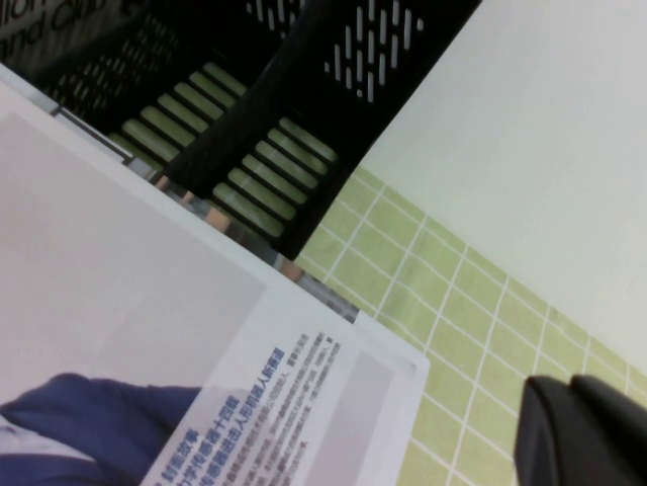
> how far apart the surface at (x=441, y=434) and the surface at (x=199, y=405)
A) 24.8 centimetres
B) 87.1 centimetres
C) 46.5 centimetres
A
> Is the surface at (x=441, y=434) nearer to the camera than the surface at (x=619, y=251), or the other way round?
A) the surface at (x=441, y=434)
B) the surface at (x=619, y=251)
A
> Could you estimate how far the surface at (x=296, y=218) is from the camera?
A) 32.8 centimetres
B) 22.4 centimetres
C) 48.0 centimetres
C
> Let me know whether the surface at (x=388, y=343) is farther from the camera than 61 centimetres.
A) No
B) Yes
A
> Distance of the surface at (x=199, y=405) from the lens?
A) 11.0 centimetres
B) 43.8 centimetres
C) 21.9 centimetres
C
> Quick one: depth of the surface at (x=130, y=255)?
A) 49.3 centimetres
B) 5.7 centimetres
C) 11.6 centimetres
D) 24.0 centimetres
D
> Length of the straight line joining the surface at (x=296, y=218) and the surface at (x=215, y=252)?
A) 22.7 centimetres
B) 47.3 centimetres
A
